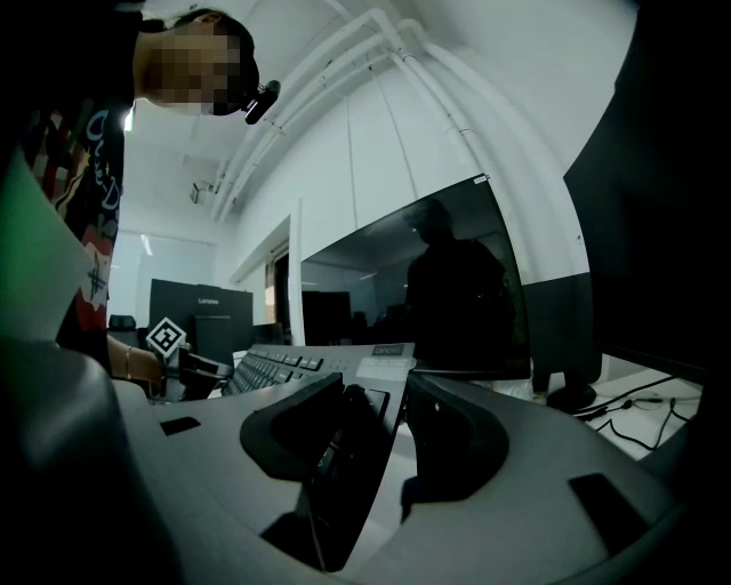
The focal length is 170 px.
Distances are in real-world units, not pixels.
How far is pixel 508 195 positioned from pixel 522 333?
41.4 centimetres

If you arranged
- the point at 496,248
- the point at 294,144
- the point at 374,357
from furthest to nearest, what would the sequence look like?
the point at 294,144
the point at 496,248
the point at 374,357

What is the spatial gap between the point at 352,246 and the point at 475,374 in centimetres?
40.5

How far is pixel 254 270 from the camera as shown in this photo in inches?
81.30

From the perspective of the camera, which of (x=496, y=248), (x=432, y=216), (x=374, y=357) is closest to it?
(x=374, y=357)

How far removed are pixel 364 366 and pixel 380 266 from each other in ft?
1.004

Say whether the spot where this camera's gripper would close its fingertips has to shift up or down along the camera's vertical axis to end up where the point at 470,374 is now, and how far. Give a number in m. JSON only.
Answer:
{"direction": "down", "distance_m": 0.096}

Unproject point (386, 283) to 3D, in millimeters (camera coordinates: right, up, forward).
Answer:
(33, 11, 381)

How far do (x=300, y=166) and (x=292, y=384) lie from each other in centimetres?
170.1

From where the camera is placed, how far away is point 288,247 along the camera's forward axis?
156.0cm

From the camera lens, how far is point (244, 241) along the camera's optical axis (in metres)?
2.003

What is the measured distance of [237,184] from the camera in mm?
1782

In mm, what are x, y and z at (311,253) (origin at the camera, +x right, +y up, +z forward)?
(-362, 213, 987)

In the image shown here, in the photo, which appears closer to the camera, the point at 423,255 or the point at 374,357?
the point at 374,357

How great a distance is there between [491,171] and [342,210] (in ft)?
2.278

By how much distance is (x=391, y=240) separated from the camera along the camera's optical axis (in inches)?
14.91

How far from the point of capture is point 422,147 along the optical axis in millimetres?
607

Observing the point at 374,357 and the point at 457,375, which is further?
the point at 457,375

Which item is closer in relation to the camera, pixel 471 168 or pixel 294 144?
pixel 471 168

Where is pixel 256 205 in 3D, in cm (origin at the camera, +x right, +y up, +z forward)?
(-151.2, 109.8, 188.3)

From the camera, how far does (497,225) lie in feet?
0.807

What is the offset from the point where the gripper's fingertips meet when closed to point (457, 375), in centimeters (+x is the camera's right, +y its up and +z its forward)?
(16.1, -10.3, 16.6)

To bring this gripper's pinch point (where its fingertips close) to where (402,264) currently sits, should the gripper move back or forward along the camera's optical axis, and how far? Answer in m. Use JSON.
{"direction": "forward", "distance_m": 0.252}

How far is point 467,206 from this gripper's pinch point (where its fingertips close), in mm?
325

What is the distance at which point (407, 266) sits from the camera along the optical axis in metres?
0.351

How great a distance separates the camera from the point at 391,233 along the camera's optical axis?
380mm

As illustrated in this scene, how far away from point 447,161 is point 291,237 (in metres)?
1.024
